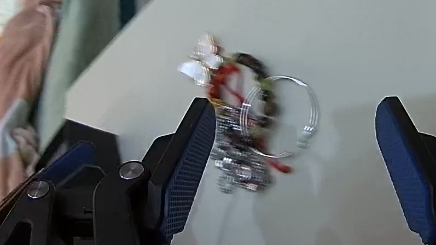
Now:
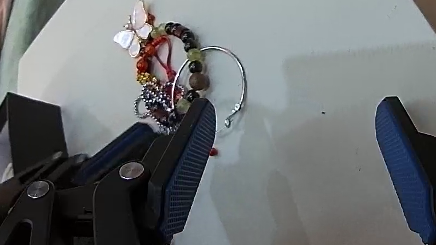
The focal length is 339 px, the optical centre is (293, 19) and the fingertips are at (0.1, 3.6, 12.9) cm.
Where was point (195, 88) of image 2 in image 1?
[267, 114]
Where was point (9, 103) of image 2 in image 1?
[67, 128]
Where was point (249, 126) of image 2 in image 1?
[321, 147]
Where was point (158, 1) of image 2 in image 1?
[225, 34]
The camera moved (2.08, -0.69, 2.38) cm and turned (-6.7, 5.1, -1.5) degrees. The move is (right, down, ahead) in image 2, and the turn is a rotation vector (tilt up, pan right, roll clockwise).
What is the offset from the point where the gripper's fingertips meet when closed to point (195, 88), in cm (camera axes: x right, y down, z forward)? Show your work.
In image 1: (267, 114)
Lens distortion: too large to triangulate
Estimated depth ≈ 17.8 cm
Right of the camera ≈ -5.4 cm
Down from the camera ≈ 3.8 cm
Offset = (right, down, depth) − fingertips = (-5.4, 3.8, 17.8) − (0.1, 3.6, 12.9) = (-5.5, 0.2, 4.9) cm
If I closed now, would that point be between the fingertips? no
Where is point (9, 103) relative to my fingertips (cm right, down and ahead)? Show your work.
In image 1: (67, 128)
Lens distortion: too large to triangulate
Estimated depth ≈ 20.6 cm
Right of the camera ≈ -24.3 cm
Down from the camera ≈ 7.2 cm
Offset = (right, down, depth) − fingertips = (-24.3, 7.2, 20.6) − (0.1, 3.6, 12.9) = (-24.4, 3.6, 7.7) cm
If I closed now, would that point be between the fingertips? no
